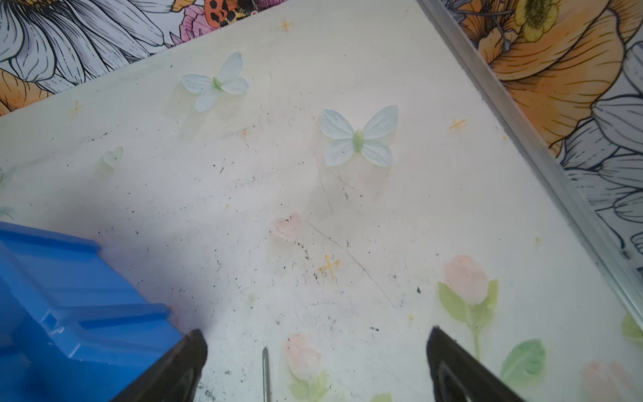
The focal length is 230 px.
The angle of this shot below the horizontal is 70°.
